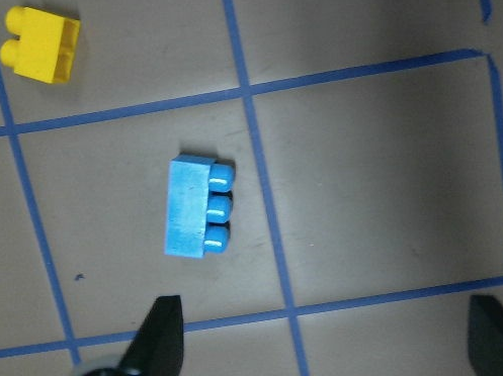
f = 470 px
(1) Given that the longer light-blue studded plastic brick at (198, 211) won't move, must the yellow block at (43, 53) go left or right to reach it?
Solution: Right
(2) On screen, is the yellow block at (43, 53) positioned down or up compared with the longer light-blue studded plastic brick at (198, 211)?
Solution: Up
